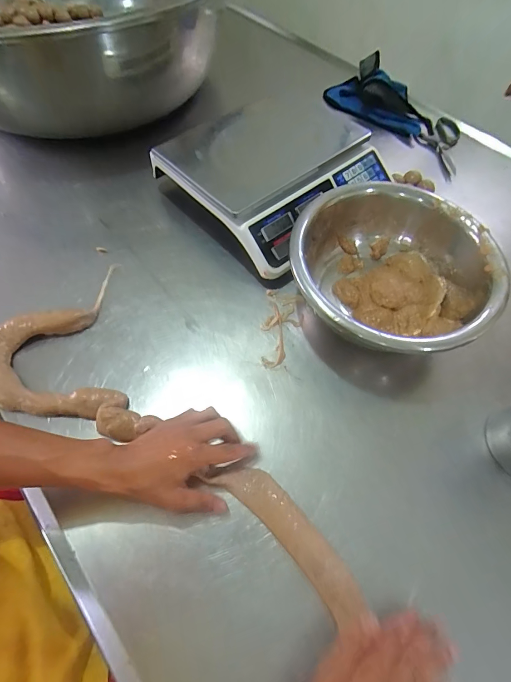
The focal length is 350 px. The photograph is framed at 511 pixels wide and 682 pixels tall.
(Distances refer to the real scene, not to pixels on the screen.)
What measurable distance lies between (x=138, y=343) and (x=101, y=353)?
53 mm

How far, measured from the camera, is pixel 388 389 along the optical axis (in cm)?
58.4

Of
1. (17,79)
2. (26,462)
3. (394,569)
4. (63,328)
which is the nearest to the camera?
(26,462)

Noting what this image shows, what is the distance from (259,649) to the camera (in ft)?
1.182

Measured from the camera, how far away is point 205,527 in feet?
1.360

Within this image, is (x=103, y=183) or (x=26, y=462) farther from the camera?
(x=103, y=183)

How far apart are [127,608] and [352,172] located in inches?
27.61

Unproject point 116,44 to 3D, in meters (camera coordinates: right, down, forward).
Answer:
(-0.224, -0.479, 0.569)

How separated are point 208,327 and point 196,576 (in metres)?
0.325

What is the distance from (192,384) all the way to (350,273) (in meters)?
0.320

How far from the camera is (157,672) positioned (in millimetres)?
349

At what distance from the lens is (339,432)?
1.567ft

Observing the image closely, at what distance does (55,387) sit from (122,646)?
32.5 cm

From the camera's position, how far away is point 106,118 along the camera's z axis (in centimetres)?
70.9

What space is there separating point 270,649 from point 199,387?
30.4 cm

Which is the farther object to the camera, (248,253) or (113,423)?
(248,253)

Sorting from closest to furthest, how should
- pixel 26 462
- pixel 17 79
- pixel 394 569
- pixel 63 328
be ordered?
pixel 26 462 < pixel 394 569 < pixel 63 328 < pixel 17 79

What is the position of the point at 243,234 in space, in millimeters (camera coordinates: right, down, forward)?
(-18, -163, 542)

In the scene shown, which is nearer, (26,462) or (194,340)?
(26,462)

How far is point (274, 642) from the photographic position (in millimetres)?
363

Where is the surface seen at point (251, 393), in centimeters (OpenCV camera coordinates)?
(-0.5, 7.5, 50.1)

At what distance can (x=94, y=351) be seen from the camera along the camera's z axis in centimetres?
52.0

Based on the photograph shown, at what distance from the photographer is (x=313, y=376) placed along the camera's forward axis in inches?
19.88
